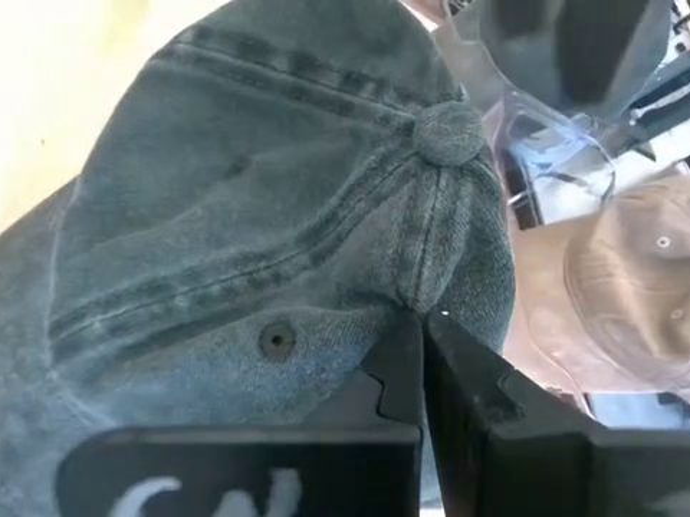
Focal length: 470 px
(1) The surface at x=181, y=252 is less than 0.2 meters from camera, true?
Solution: Yes.
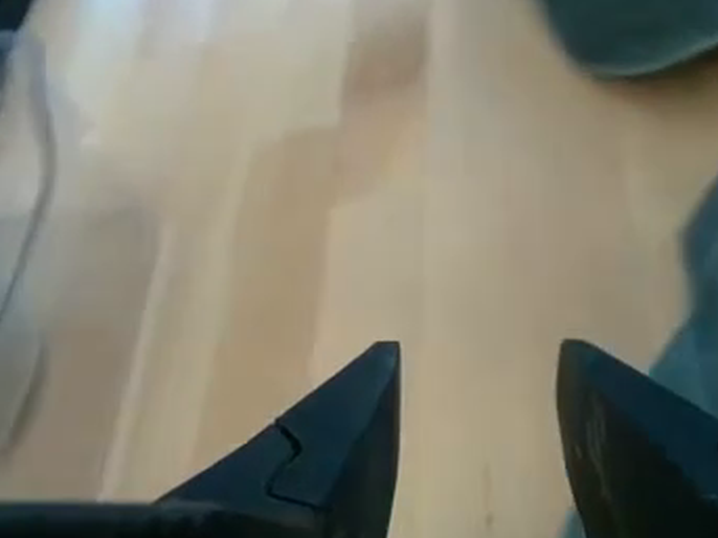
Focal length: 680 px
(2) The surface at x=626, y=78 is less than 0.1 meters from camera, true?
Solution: No.
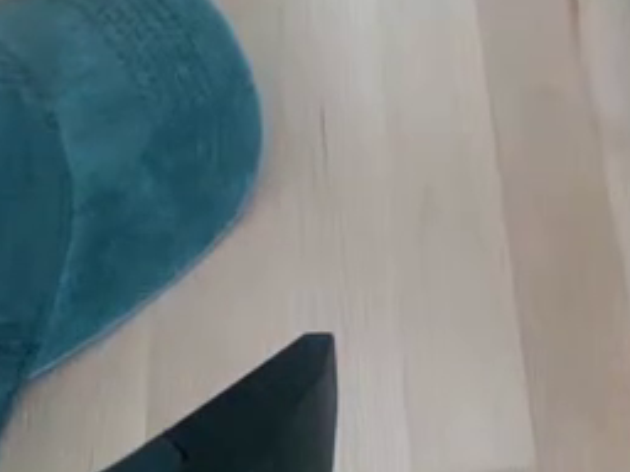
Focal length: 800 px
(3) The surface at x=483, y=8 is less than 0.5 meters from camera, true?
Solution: Yes.
